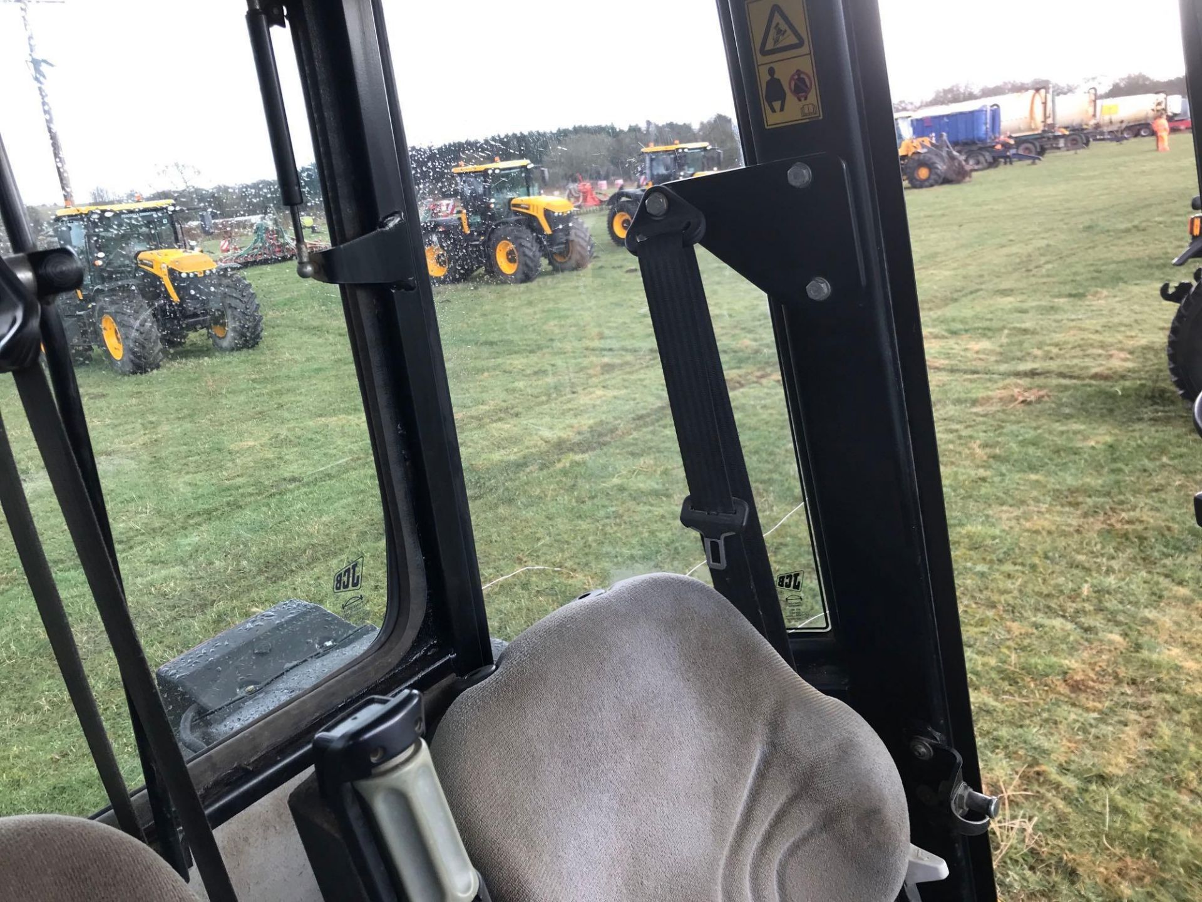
the metal bracket seen at (770, 224) z-depth (feet) = 4.3
the black seatbelt strap seen at (702, 414) distance from pixel (384, 570) (feet) = 1.1
pixel (384, 570) distance from lens (feet) = 4.2
Euclidean distance pixel (507, 339) to the metal bracket seen at (770, 224) (feet) = 0.9
